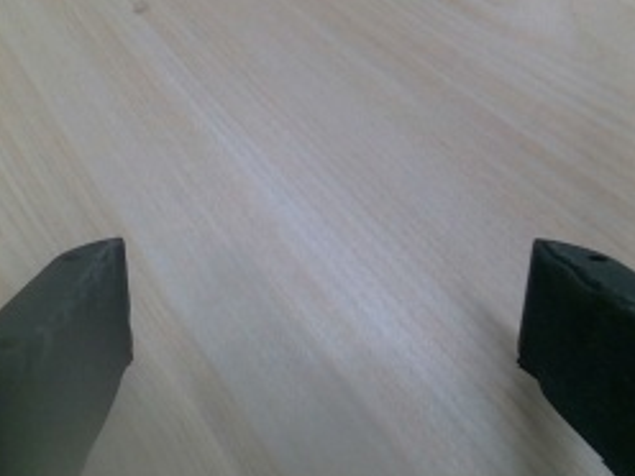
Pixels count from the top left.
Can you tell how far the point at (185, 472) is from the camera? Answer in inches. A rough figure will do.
4 inches

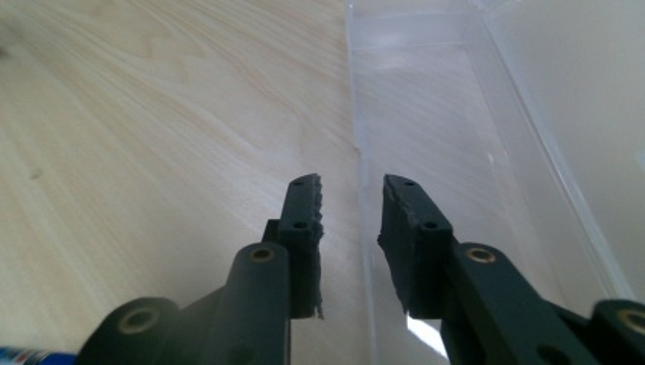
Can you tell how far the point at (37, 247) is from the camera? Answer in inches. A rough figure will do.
6 inches

